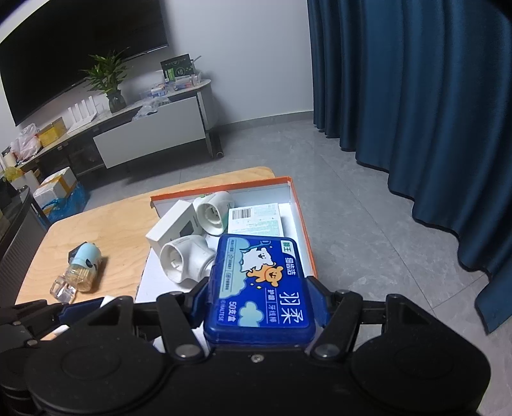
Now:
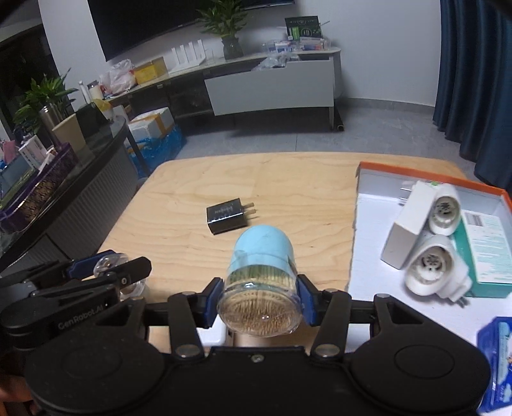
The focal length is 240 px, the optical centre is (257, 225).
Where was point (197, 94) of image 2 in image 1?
[92, 150]
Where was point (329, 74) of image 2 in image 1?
[196, 110]
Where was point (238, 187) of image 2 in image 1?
[91, 234]
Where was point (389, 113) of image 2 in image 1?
[269, 128]
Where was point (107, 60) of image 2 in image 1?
[16, 125]
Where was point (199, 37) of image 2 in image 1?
[89, 94]
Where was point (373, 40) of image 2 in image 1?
[245, 63]
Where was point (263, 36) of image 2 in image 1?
[145, 82]
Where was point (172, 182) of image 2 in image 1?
[56, 238]
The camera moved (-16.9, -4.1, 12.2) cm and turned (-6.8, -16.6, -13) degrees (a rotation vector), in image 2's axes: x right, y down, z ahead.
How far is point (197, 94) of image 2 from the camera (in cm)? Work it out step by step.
Same point in image 1: (92, 150)
Lens distortion: too large to triangulate
Depth ~ 119.2 cm
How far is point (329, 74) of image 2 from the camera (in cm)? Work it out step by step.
Same point in image 1: (196, 110)
Lens distortion: too large to triangulate
Depth ~ 85.5 cm
